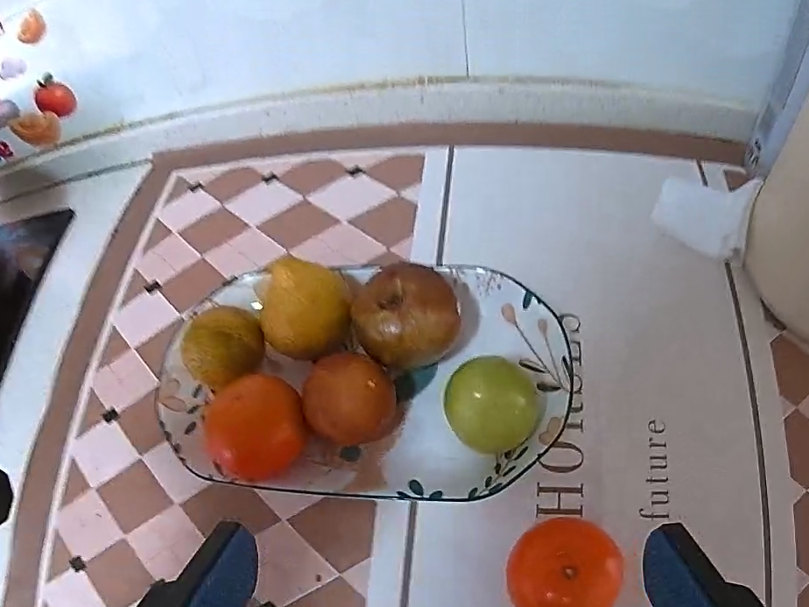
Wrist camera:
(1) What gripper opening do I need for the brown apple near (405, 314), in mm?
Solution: Approx. 63 mm.
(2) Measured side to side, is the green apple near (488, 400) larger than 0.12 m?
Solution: No.
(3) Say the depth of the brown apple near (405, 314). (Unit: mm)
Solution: Approx. 304 mm.
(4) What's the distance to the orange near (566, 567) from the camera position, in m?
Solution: Approx. 0.253 m.
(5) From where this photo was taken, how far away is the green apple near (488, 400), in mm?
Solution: Approx. 279 mm.
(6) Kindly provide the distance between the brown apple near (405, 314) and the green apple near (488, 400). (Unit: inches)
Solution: Approx. 2.8 in.
